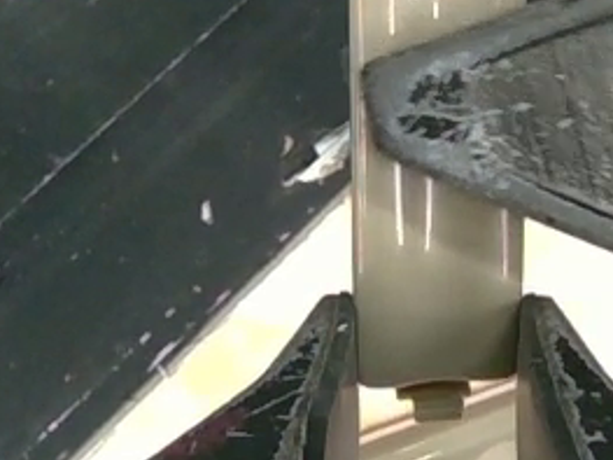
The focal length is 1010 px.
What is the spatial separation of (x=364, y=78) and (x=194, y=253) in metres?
0.143

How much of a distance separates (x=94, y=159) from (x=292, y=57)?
54 mm

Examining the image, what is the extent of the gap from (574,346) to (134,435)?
0.183m

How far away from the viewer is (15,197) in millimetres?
235

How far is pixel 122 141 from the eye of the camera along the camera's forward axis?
0.800 ft

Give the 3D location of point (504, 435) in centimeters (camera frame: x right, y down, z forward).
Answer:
(6.3, 6.4, 31.4)

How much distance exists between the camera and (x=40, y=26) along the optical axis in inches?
8.73

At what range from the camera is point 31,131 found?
23.0 centimetres

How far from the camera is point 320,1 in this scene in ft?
0.826

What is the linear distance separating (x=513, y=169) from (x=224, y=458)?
0.175 feet

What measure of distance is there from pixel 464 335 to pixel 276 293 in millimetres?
146

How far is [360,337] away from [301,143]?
0.443ft

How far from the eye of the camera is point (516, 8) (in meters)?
0.126

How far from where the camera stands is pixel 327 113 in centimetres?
26.6

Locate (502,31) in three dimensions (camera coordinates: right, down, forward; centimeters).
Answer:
(2.4, -2.4, 12.1)

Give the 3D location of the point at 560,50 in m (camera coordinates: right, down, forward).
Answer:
(0.031, -0.022, 0.120)

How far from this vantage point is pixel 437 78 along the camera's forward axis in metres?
0.123

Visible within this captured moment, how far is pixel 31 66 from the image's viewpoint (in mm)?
224
